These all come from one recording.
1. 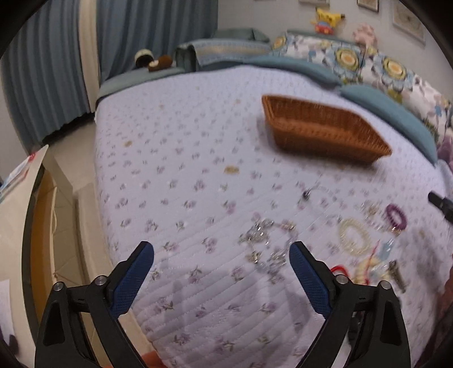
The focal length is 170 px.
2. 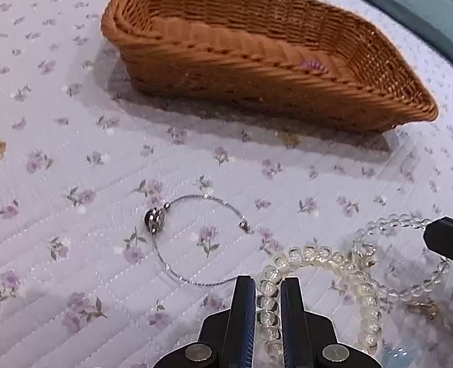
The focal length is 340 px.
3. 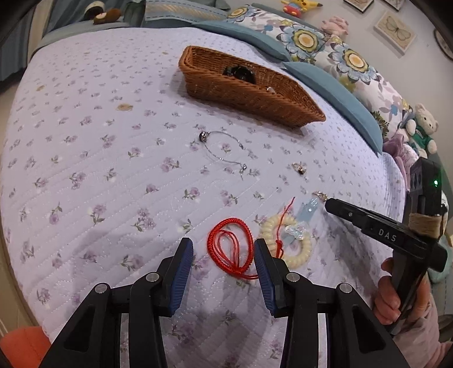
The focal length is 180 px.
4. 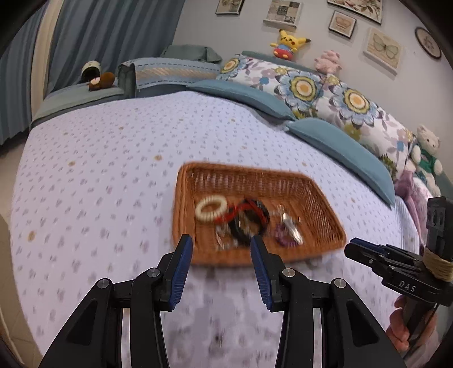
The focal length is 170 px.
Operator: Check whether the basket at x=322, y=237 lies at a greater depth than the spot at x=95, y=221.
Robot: yes
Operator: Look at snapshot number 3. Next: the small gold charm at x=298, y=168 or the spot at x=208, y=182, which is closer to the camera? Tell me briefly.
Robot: The spot at x=208, y=182, by the look of it.
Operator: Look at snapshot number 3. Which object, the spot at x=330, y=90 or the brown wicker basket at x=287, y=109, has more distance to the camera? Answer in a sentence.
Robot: The spot at x=330, y=90 is further.
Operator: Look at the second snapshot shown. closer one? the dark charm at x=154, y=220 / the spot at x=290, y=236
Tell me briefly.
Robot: The dark charm at x=154, y=220.
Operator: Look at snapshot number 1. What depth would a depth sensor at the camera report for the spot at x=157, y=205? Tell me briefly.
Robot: Approximately 206mm.
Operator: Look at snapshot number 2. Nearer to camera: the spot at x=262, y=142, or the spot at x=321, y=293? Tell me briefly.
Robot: The spot at x=321, y=293, it seems.
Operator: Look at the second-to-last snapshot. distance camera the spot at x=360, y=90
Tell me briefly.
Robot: 677mm from the camera.
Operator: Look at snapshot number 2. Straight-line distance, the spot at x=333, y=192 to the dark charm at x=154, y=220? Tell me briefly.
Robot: About 134mm, straight-line.
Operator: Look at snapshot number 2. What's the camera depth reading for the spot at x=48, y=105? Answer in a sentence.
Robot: I'd estimate 201mm.
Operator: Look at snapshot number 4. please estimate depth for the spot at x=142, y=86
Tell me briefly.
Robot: Looks like 775mm.
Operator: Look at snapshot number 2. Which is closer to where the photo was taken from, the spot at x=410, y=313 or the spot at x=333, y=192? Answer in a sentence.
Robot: Pretty sure it's the spot at x=410, y=313.
